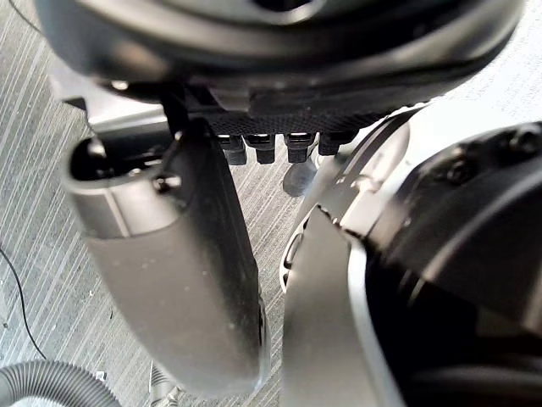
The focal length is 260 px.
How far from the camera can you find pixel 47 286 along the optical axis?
0.73 m

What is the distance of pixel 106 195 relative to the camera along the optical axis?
41 mm

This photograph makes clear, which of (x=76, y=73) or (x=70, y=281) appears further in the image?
(x=70, y=281)

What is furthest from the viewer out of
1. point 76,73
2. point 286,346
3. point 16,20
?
point 16,20

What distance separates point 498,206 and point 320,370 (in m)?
0.06

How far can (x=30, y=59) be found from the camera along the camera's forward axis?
61.7 cm

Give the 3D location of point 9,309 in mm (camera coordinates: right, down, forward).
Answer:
(-809, 315, 755)

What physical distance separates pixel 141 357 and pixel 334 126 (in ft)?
2.94

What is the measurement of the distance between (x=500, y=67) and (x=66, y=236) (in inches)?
43.59

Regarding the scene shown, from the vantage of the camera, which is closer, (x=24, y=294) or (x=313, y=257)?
(x=313, y=257)

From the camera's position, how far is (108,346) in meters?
0.74

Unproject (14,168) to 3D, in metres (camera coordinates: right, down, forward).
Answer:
(-0.698, -0.101, 0.672)

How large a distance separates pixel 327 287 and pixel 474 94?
2.162ft

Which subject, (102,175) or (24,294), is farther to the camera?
(24,294)

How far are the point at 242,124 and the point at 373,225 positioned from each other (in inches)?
2.14

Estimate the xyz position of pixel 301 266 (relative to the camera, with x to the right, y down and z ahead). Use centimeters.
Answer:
(0.9, 2.1, 9.1)

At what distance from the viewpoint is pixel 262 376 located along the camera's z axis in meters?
0.09

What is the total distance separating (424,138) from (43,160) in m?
0.87

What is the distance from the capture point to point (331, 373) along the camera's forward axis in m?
0.06

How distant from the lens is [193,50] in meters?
0.04

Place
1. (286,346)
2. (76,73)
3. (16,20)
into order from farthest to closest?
(16,20) > (286,346) > (76,73)

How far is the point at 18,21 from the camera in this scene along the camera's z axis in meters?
0.60

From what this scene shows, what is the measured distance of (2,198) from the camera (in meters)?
0.69
